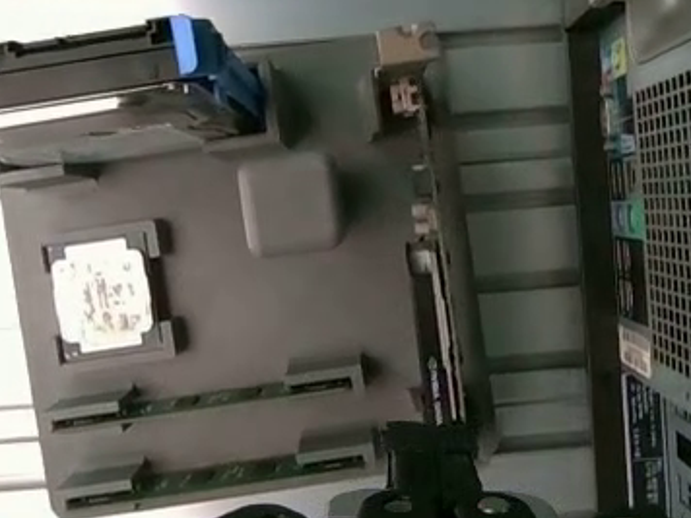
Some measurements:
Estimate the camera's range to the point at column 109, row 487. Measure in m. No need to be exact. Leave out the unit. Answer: 0.35
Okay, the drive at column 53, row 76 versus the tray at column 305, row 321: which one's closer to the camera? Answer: drive
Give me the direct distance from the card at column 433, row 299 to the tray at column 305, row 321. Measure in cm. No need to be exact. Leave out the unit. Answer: 9
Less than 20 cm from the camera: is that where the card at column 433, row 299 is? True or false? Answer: false
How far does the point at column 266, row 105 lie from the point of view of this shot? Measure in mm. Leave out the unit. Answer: 323
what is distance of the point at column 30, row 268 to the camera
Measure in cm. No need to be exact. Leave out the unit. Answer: 37
